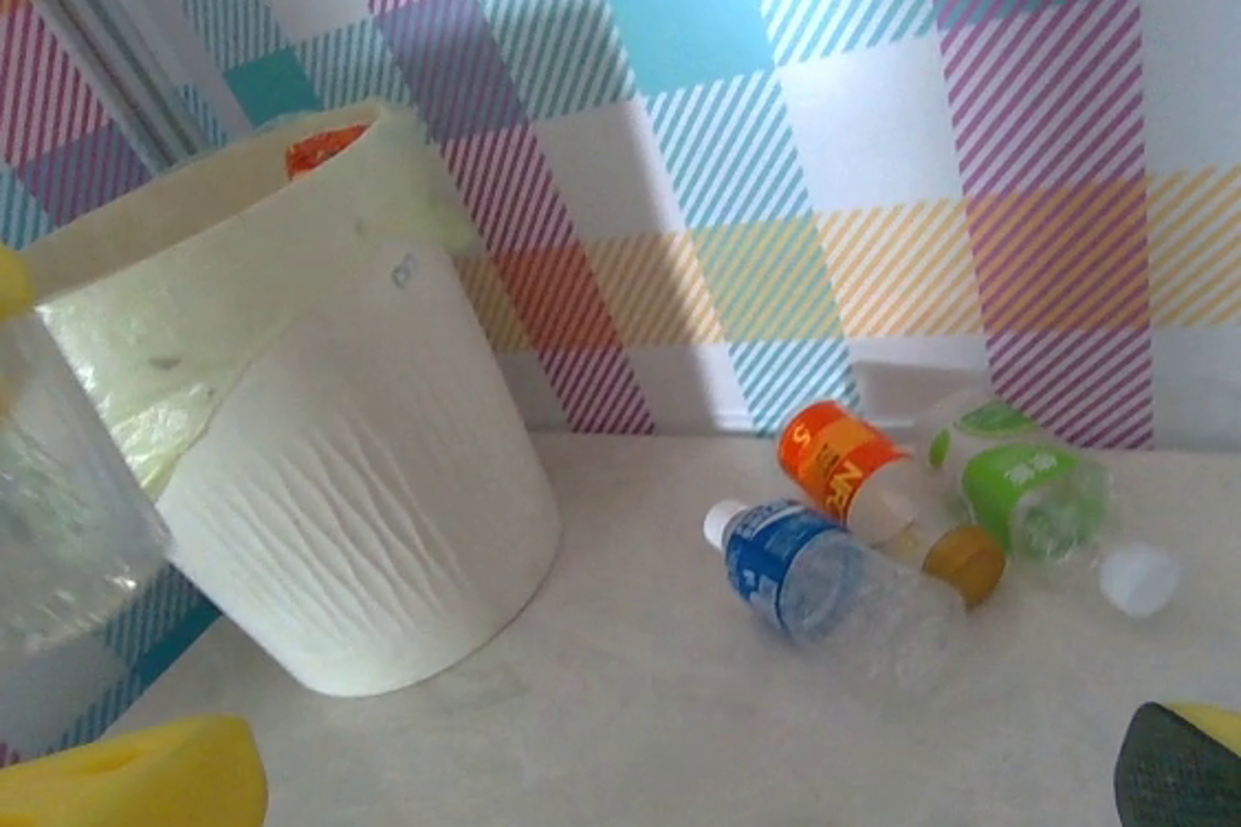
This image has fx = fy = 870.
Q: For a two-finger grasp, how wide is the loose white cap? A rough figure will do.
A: 0.04 meters
